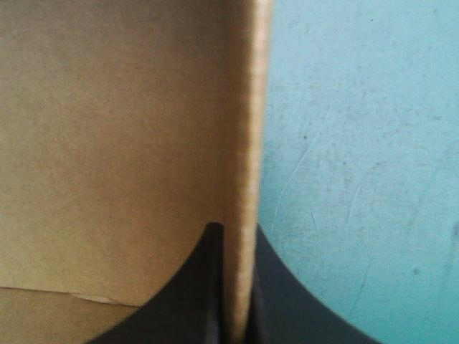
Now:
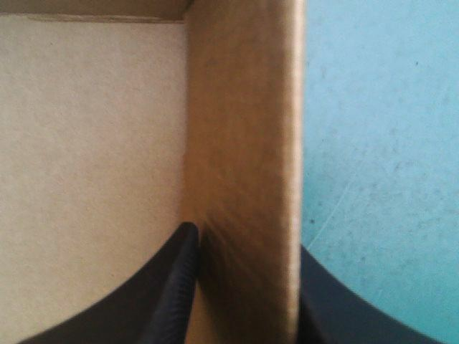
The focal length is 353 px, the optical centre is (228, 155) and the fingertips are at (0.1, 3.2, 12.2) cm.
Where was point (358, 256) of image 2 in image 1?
[341, 162]
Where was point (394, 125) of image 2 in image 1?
[360, 64]
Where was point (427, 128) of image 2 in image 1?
[384, 64]
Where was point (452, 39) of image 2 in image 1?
[396, 3]
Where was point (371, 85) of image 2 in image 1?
[341, 36]
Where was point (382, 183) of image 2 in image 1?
[354, 105]
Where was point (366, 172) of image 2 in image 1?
[342, 98]
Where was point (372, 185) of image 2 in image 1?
[347, 107]
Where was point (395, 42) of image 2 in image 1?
[356, 5]
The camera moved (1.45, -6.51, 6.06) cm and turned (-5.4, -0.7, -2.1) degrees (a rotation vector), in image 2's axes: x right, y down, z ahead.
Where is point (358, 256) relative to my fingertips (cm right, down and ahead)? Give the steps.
Same point in image 1: (341, 162)
Lens distortion: small
Corrected for the turn = (341, 162) rotated by (5.4, 0.7, 2.1) degrees = (346, 133)
Disparity in y = 133 - 256 = -123 px
Pixels from centre = 133 - 155 = -22 px
Depth = (focal length * move down - pixels from centre * move ahead) / disparity = (353 * (-6.51) - (-22) * 6.06) / (-123) = (-2298.03 - (-133.32)) / (-123) = -2164.71 / (-123) = 17.6 cm
Right of the camera = (x - centre x) * depth / focal length = (358 - 228) * 17.6 / 353 = 6.5 cm
Down from the camera = (y - centre y) * depth / focal length = (256 - 155) * 17.6 / 353 = 5.0 cm
Offset = (right, down, depth) - fingertips = (6.5, 5.0, 17.6) - (0.1, 3.2, 12.2) = (6.4, 1.8, 5.4) cm
Would the fingertips close on that exact spot? no
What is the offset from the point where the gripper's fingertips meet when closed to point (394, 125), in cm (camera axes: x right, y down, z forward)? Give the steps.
Same point in image 1: (360, 64)
Lens distortion: small
Corrected for the turn = (360, 64) rotated by (5.4, 0.7, 2.1) degrees = (373, 32)
Disparity in y = 32 - 125 = -93 px
Pixels from centre = 32 - 155 = -123 px
Depth = (focal length * move down - pixels from centre * move ahead) / disparity = (353 * (-6.51) - (-123) * 6.06) / (-93) = (-2298.03 - (-745.38)) / (-93) = -1552.65 / (-93) = 16.7 cm
Right of the camera = (x - centre x) * depth / focal length = (394 - 228) * 16.7 / 353 = 7.9 cm
Down from the camera = (y - centre y) * depth / focal length = (125 - 155) * 16.7 / 353 = -1.4 cm
Offset = (right, down, depth) - fingertips = (7.9, -1.4, 16.7) - (0.1, 3.2, 12.2) = (7.8, -4.6, 4.5) cm
Would the fingertips close on that exact spot? no
